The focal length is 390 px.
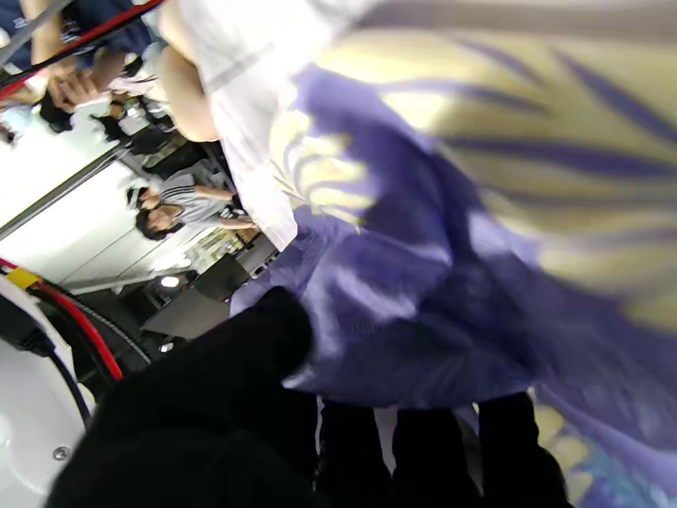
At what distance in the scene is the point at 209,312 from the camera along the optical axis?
1.061 meters

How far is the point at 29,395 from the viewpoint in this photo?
0.640 ft

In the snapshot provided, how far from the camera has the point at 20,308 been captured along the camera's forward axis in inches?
8.75

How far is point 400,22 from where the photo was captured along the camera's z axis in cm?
8.0

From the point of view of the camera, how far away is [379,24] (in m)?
0.086

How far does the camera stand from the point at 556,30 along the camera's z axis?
0.058 m

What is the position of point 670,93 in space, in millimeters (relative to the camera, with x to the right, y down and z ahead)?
(45, -22, 50)

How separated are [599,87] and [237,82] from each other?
195mm

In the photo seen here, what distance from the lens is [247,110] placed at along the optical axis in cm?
23.9

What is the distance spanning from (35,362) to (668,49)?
273 millimetres

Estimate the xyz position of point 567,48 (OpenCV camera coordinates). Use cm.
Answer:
(3.5, -3.1, 5.8)

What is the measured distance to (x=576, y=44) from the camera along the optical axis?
0.185 ft

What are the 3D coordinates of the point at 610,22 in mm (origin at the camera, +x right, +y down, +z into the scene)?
(36, -31, 51)

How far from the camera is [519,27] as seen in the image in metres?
0.062

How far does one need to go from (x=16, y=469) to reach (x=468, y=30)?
23.9 centimetres
